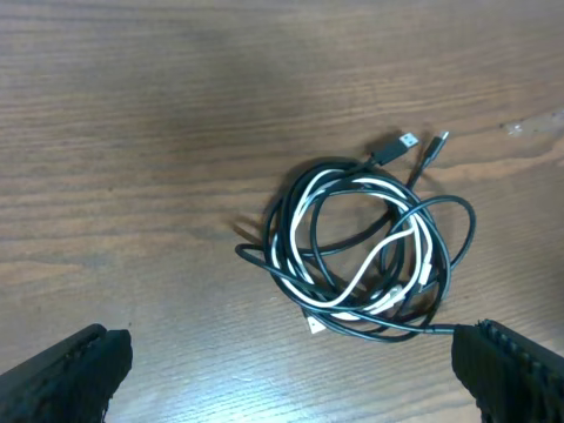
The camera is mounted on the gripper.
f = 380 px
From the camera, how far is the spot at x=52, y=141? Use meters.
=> roughly 0.288 meters
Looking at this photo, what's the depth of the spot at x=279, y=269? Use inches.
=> roughly 10.9 inches
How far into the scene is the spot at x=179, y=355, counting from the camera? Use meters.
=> roughly 0.273 meters
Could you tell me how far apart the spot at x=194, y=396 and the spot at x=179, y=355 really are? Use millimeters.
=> roughly 30 millimeters
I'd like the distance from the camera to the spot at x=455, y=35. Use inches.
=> roughly 14.8 inches
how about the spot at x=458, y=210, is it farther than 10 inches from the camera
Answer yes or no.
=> yes
